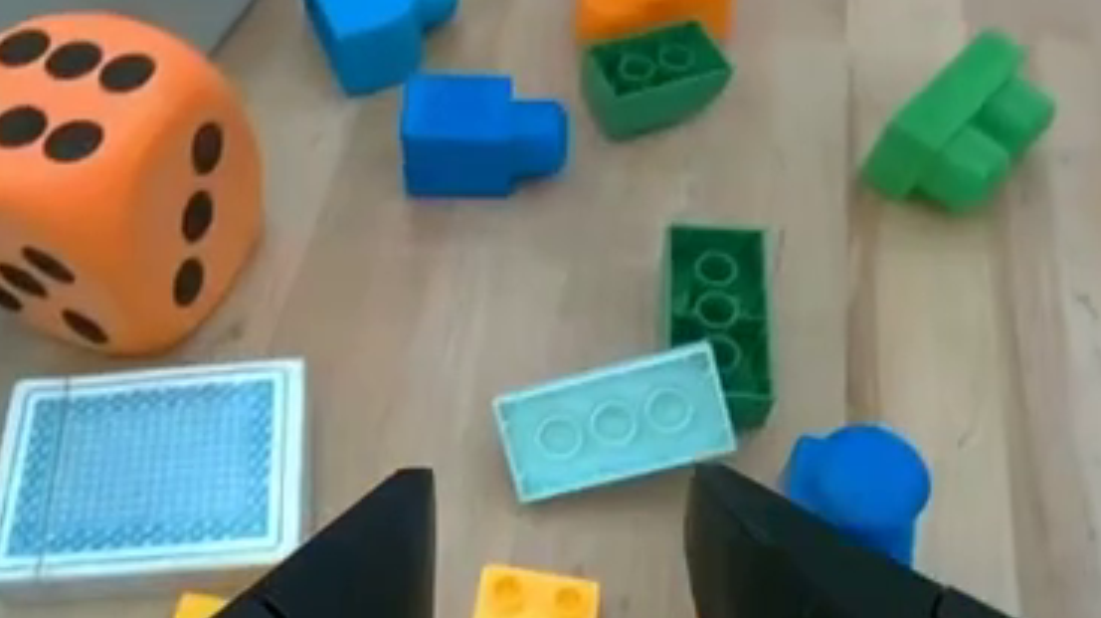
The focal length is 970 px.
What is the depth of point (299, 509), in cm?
27.0
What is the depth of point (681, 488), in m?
0.288
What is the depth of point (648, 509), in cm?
28.5
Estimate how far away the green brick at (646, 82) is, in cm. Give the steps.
Physical size ≈ 5.5 cm
Edge pixels: (585, 98), (727, 62)
Size in the image = √((727 - 585)² + (98 - 62)²) = 146 px
Distance = focal length × physical size / size in the image = 970 × 5.5 / 146 = 36.5 cm
